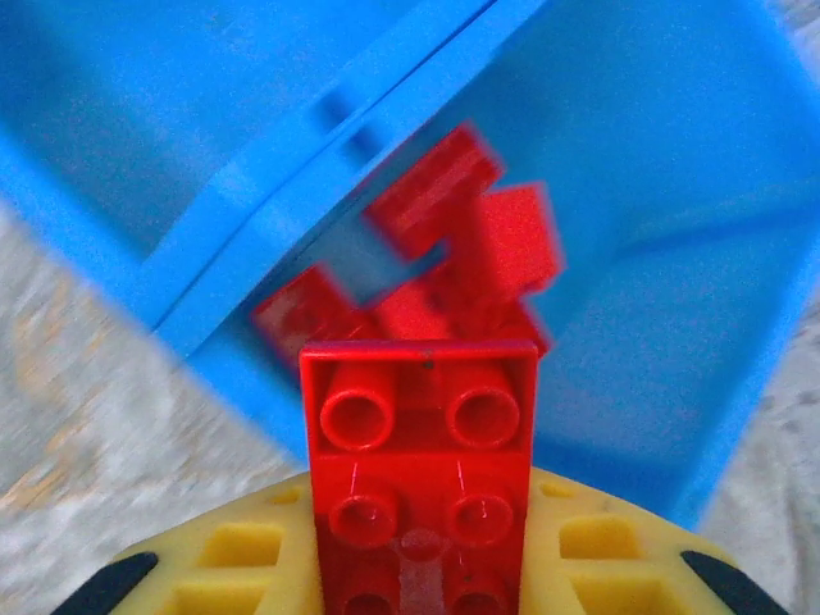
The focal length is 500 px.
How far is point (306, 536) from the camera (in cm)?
6.8
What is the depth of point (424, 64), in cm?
12.5
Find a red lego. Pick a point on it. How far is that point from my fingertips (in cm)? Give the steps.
Where the fingertips would meet: pixel (417, 497), depth ~ 9.3 cm
Red lego: pixel (419, 426), depth ~ 6.7 cm
Forward = object depth - fingertip depth = 6.7 - 9.3 = -2.6 cm
Right of the fingertips ~ 0.0 cm
Down from the fingertips ~ -2.0 cm
Distance = sqrt(forward**2 + right**2 + down**2) = sqrt((-2.6)**2 + 0.0**2 + (-2.0)**2) = 3.3 cm
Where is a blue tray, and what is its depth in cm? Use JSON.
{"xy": [664, 115], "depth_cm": 23.6}
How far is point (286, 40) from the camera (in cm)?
22.5
